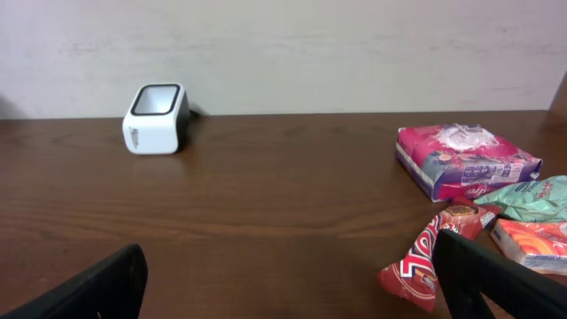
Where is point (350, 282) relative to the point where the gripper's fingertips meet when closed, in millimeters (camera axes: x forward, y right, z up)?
(177, 66, -83)

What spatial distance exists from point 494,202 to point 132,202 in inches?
17.47

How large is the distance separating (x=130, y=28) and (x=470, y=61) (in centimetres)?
63.5

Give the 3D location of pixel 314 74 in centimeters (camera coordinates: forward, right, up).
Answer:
(55.6, 6.6, 16.1)

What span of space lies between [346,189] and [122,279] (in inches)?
13.44

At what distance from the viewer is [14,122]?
60.8cm

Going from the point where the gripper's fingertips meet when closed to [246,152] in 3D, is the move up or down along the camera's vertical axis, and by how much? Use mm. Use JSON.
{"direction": "up", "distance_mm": 44}

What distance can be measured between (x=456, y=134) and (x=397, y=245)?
18.7 centimetres

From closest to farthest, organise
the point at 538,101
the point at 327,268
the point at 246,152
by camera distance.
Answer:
1. the point at 327,268
2. the point at 246,152
3. the point at 538,101

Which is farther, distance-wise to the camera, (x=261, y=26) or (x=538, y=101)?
(x=538, y=101)

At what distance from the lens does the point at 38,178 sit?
43.1 cm

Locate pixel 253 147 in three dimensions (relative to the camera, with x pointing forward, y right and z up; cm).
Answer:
(49.5, -4.7, 1.9)

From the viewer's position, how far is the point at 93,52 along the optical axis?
54.7cm

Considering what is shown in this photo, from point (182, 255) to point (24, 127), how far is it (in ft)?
1.773

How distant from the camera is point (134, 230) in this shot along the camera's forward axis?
335mm

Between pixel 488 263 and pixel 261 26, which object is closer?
pixel 488 263

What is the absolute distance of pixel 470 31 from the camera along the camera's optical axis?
19.96 inches

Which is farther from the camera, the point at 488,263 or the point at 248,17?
the point at 248,17

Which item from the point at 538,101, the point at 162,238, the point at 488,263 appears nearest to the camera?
the point at 488,263

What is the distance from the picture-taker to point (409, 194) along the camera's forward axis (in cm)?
37.9

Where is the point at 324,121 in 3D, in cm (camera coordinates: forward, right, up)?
(57.6, 8.8, 7.3)

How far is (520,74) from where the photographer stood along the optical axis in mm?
546

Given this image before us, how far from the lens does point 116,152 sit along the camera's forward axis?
19.33 inches

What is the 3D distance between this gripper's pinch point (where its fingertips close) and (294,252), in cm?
21.8

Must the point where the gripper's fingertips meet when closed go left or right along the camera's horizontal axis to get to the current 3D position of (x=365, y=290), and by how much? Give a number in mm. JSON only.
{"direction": "right", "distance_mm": 78}

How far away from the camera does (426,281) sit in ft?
0.779

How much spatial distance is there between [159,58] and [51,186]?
28.7 centimetres
